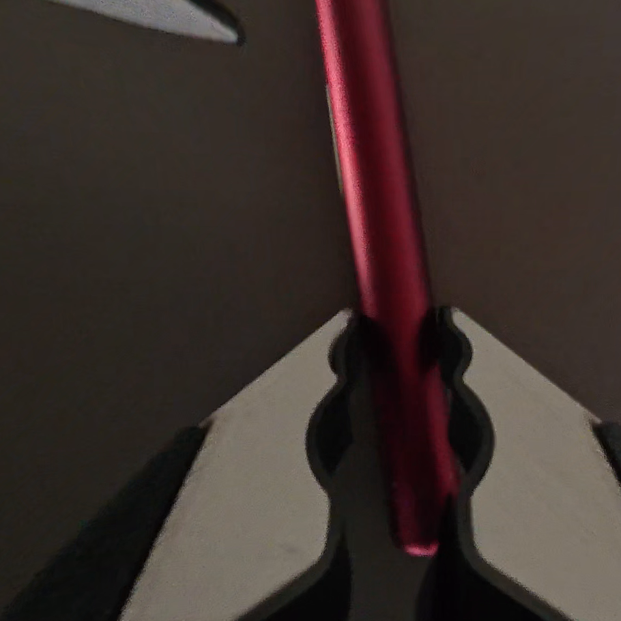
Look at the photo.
Is the spot at pixel (499, 350) nearer than 23 cm to the camera or not? yep
From the camera, how far is the spot at pixel (267, 55), in cm? 17.5 cm
Let me know the depth of the slim red metallic screwdriver at (368, 170). Use cm. 14.5 cm
For this photo, is the spot at pixel (521, 602) or the spot at pixel (57, 135) closer to the camera? the spot at pixel (521, 602)
Please tell me the depth of the spot at pixel (304, 166) as seen from the camera. Use cm. 16.7 cm
